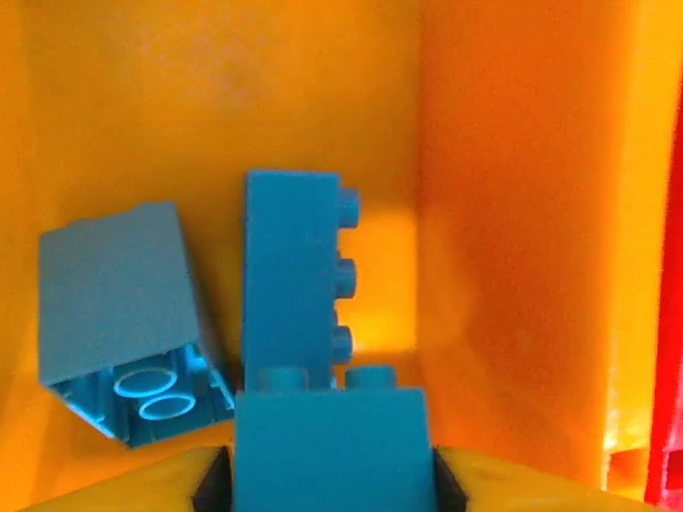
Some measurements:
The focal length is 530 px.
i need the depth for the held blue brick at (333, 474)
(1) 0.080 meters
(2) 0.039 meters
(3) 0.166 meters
1
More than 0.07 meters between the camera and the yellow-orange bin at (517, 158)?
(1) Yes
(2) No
1
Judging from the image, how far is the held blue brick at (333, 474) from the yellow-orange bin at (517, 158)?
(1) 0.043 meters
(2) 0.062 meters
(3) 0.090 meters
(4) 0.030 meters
2
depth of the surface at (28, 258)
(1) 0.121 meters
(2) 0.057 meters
1
